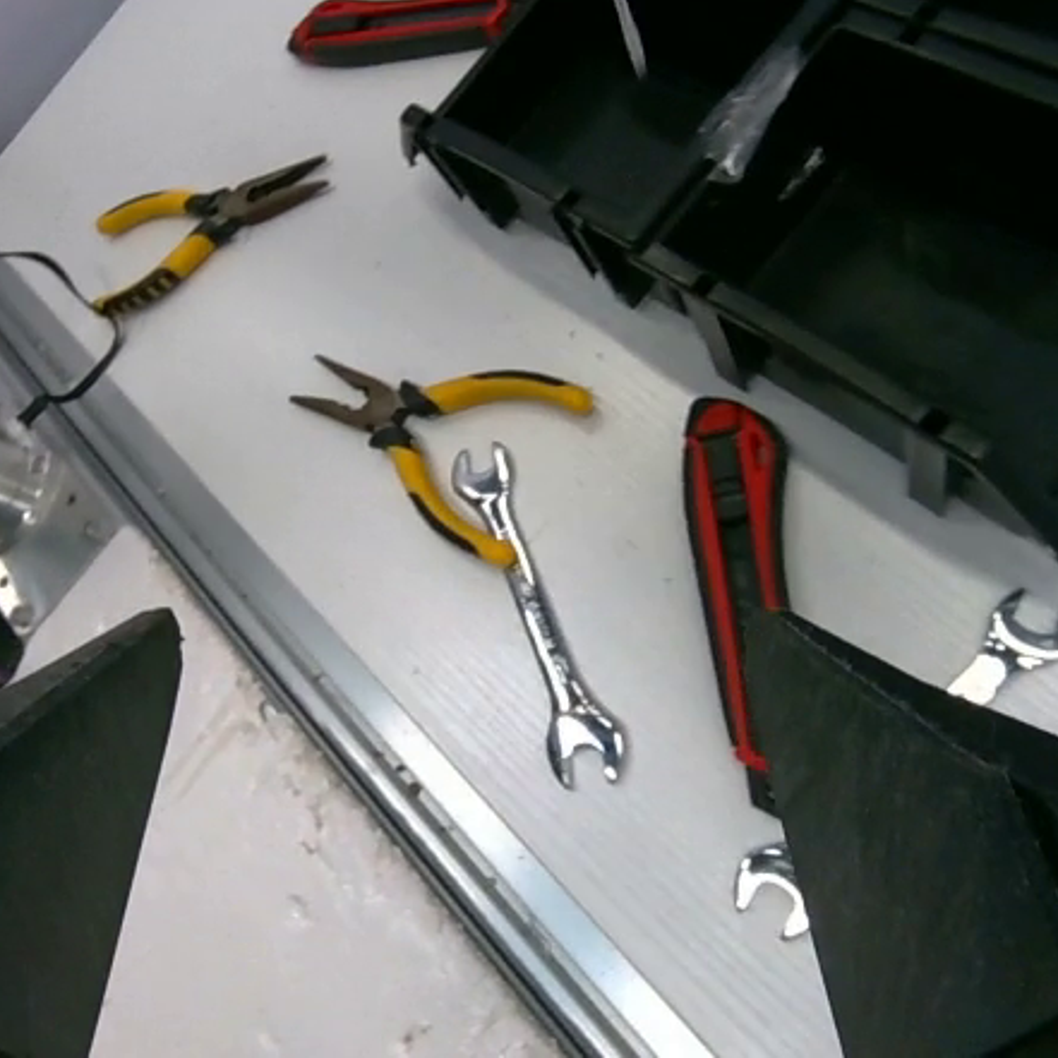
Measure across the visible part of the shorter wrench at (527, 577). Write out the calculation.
Physical size ~ 12.6 cm
Edge pixels: (489, 468), (586, 746)
Size in the image = sqrt((586 - 489)**2 + (746 - 468)**2) = 294 px
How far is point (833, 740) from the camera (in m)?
0.113
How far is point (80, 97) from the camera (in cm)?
65.2
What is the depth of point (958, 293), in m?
0.358
